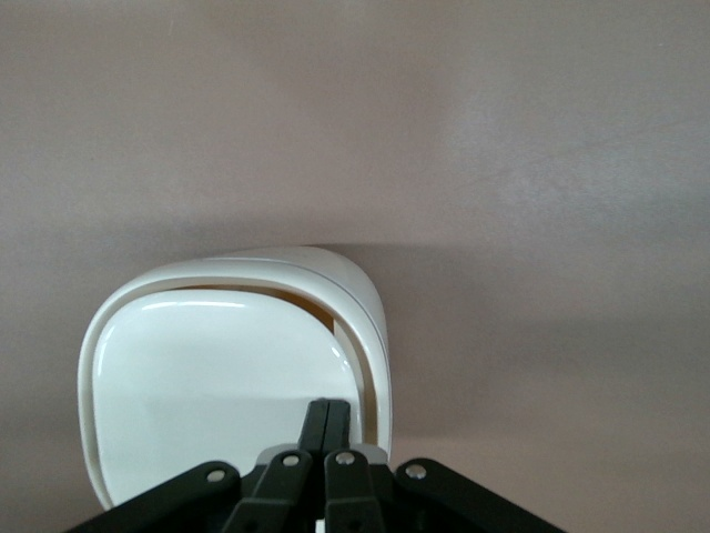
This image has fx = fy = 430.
**Quick one: depth of the lid near (212, 383)? Tell me briefly.**
I'd estimate 16.9 centimetres.

**Need depth of point (657, 212) from the camera. Tell me briefly.**
27.6 centimetres.

**What is the Euclidean distance between point (93, 356) and the lid near (212, 383)? Tell me briefly.**
Roughly 5.2 centimetres in a straight line.

**Which is the closer of the two, point (95, 380) or point (130, 91)? Tell me briefly.**
Point (95, 380) is nearer the lens.

